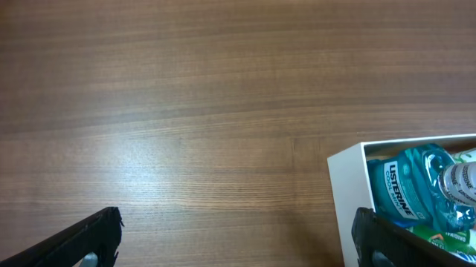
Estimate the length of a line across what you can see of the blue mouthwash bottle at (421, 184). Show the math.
True size ~ 7.5 cm
Endpoints: (421, 145), (421, 224)
Size in pixels = 224 - 145 = 79 px
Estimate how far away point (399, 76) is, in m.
0.37
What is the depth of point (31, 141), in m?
0.36
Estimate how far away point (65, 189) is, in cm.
34.0
